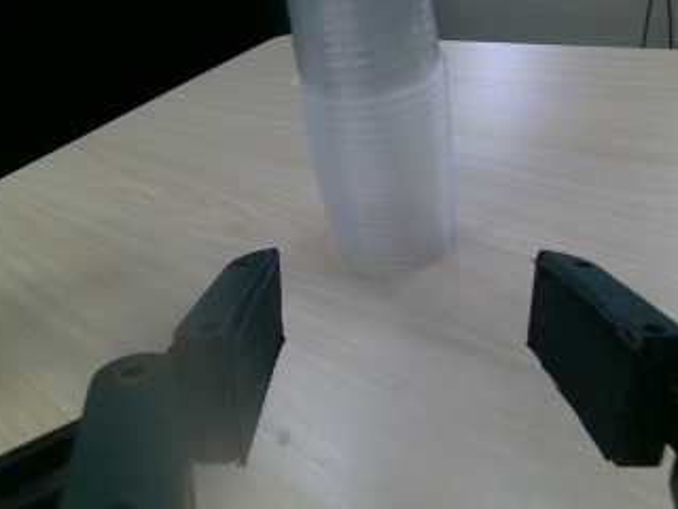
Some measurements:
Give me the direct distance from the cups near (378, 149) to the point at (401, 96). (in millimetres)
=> I get 24mm.
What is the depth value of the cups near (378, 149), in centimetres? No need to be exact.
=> Its depth is about 20cm.
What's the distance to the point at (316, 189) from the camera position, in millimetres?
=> The depth is 322mm.
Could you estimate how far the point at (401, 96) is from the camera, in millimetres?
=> 183mm, roughly.
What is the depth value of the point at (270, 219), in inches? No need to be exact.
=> About 12in from the camera.
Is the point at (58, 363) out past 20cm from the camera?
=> Yes.
